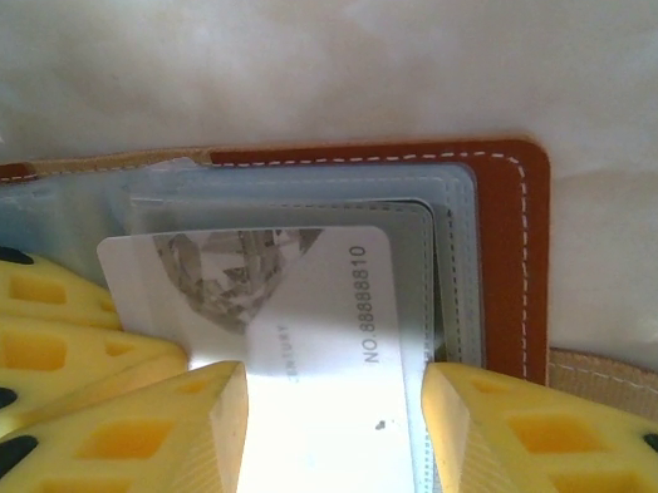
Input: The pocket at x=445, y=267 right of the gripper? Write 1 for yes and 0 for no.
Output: 1
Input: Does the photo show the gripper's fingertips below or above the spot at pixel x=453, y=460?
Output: above
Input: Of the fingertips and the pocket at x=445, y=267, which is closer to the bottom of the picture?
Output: the fingertips
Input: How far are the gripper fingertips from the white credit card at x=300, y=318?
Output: 0.015 metres
